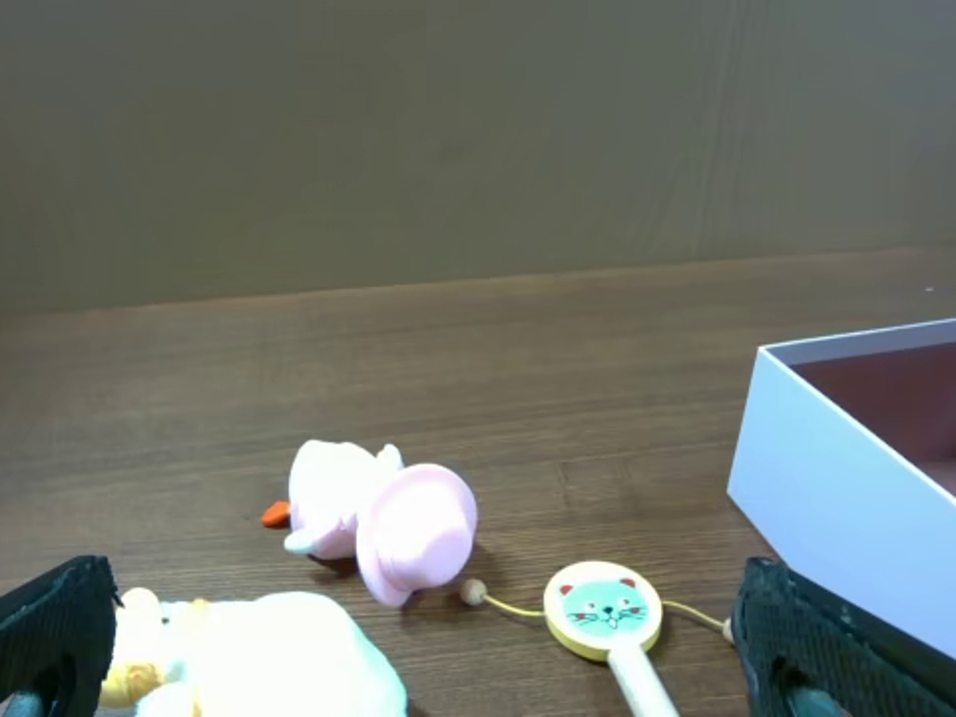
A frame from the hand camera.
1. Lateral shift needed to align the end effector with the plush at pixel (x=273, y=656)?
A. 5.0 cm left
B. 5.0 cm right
A.
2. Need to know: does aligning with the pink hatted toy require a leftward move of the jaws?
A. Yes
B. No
A.
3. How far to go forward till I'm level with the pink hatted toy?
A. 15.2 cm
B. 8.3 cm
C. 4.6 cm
A.
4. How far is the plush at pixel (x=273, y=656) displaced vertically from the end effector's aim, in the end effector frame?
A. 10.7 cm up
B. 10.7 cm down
B.
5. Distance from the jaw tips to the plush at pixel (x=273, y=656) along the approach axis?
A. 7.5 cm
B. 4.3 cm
A.
